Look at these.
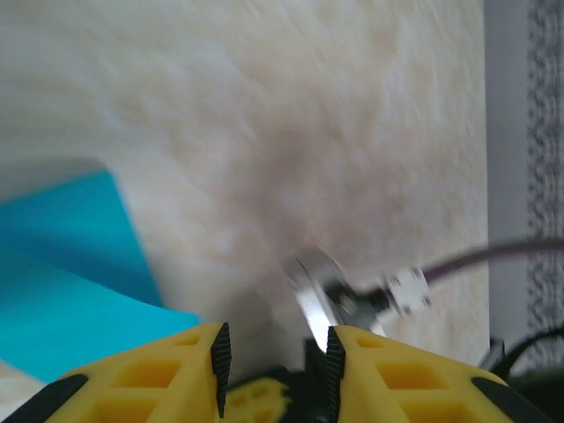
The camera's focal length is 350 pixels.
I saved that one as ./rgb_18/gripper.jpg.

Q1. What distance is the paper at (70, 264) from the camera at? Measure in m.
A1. 0.141 metres

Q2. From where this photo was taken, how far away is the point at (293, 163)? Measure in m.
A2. 0.231 metres

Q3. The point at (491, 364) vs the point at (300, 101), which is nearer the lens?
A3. The point at (300, 101)

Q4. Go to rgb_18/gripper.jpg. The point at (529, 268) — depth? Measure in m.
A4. 0.580 metres

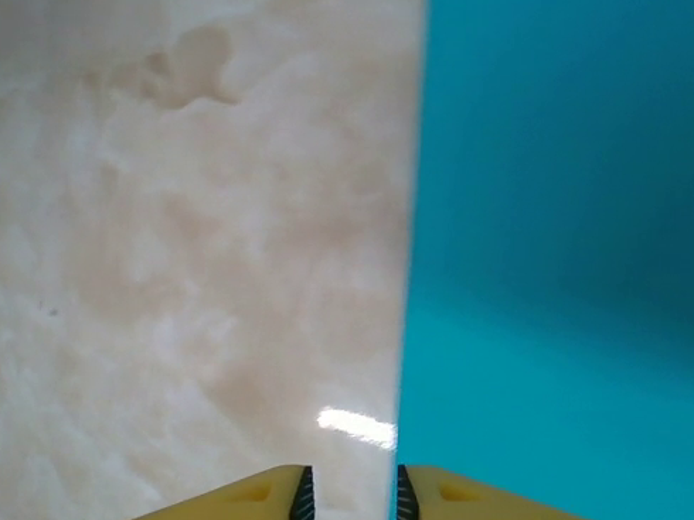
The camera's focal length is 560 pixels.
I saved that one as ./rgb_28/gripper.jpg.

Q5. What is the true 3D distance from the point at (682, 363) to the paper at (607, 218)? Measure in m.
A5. 0.039 metres

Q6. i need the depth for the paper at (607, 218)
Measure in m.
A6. 0.134 metres

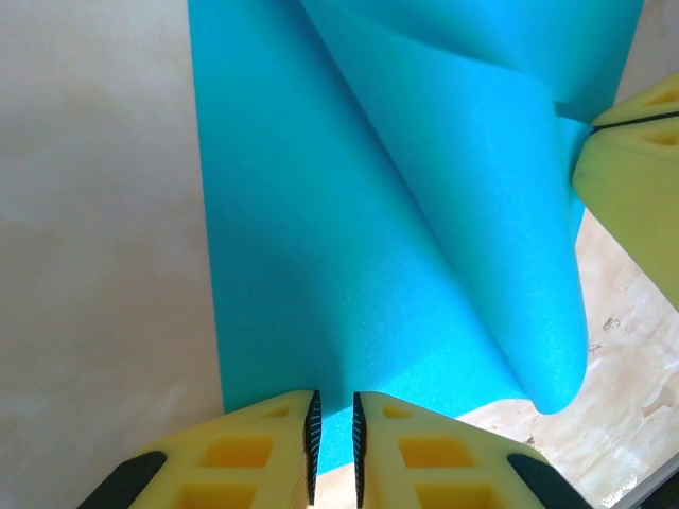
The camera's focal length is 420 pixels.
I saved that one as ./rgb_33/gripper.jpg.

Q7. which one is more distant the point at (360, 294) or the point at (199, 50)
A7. The point at (360, 294)

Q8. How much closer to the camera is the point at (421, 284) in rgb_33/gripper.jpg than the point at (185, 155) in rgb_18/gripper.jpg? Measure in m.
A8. 0.081 metres

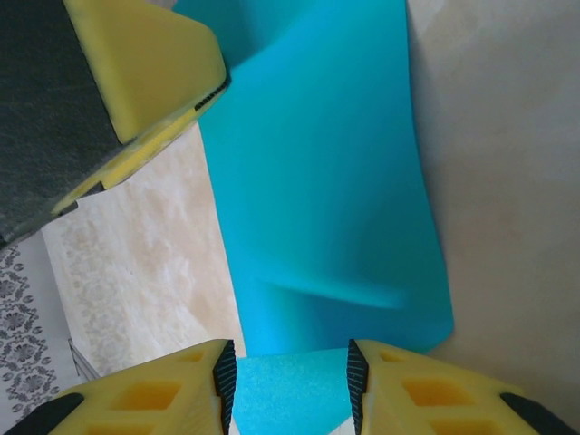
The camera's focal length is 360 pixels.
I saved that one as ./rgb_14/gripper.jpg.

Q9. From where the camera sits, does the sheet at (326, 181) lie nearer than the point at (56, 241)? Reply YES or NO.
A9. YES

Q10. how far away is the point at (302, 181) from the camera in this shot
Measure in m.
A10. 0.111 metres

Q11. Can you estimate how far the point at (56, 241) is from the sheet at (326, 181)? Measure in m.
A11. 0.531 metres

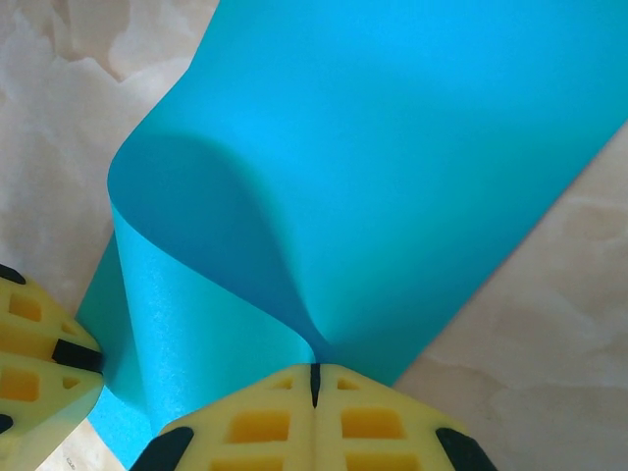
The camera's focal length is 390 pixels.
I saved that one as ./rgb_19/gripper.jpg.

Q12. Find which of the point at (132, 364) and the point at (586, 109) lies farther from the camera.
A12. The point at (132, 364)

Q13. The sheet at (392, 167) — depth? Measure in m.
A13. 0.085 metres

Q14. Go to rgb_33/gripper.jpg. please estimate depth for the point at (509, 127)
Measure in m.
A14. 0.072 metres

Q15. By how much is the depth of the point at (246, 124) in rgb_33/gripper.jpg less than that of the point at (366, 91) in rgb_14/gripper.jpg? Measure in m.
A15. 0.023 metres

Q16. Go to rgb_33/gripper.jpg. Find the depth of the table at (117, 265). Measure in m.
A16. 0.064 metres

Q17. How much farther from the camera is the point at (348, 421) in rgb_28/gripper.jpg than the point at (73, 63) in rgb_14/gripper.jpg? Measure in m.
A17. 0.103 metres

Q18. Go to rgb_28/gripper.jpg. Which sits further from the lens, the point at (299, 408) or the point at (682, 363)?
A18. The point at (299, 408)

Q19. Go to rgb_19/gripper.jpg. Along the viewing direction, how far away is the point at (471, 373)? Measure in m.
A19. 0.083 metres

